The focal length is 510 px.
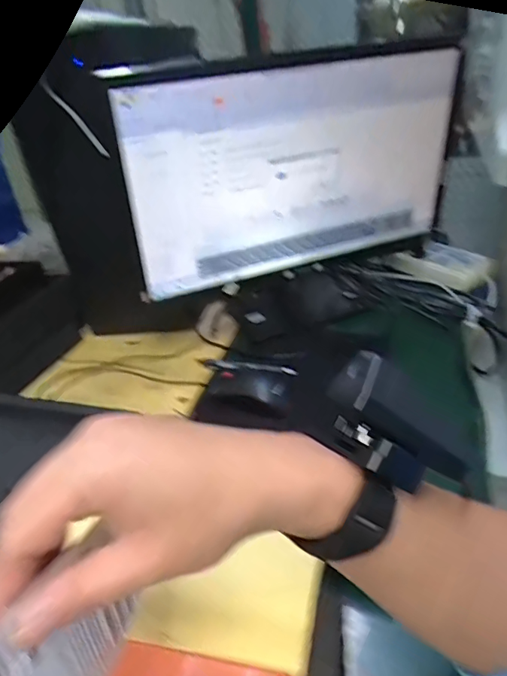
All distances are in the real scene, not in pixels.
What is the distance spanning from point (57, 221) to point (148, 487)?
2.065ft

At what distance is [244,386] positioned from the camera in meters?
0.63

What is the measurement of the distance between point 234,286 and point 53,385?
0.971ft

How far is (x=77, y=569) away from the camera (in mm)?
198

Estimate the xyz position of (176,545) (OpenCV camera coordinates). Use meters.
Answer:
(-0.030, 0.081, 0.200)

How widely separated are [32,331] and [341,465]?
0.74m

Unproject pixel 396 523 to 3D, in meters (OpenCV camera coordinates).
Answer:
(0.067, 0.087, 0.238)

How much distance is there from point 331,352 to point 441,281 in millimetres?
240

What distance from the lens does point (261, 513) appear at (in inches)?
8.48

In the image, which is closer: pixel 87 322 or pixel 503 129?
pixel 503 129

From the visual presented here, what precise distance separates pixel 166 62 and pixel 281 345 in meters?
0.63

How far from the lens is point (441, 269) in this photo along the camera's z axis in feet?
2.90

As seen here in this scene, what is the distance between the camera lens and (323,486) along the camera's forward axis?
22.7 cm

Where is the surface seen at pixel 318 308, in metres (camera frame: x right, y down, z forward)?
(0.109, -0.050, 0.852)

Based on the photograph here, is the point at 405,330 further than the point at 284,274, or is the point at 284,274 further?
the point at 284,274

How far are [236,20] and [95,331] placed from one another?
762 mm

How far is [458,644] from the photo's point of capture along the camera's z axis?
10.78 inches

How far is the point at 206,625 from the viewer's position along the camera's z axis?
0.995ft

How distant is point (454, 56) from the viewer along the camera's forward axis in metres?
0.77

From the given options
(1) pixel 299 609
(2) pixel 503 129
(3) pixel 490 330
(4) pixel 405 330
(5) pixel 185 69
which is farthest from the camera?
(5) pixel 185 69

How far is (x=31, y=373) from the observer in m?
0.86

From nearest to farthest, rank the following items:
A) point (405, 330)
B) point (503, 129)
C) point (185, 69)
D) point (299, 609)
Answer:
point (299, 609), point (503, 129), point (405, 330), point (185, 69)

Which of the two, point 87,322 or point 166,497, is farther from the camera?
point 87,322
